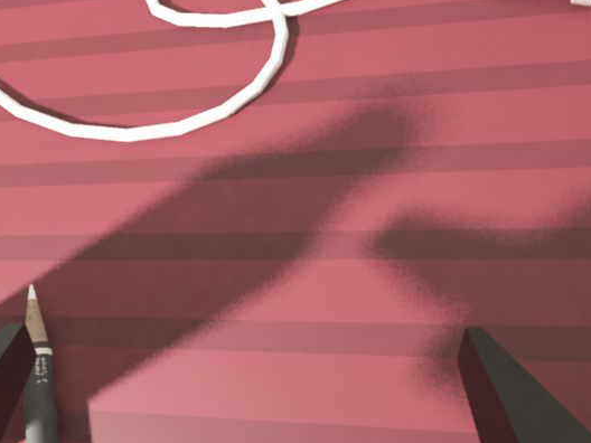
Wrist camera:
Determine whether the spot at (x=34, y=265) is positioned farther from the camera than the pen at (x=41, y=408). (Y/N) Y
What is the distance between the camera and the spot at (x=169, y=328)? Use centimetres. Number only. 19.9
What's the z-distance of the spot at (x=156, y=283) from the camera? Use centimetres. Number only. 20.6
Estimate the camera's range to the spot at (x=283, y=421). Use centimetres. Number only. 17.9
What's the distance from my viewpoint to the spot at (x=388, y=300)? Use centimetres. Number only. 18.9
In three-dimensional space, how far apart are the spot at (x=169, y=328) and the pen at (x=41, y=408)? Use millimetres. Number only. 52
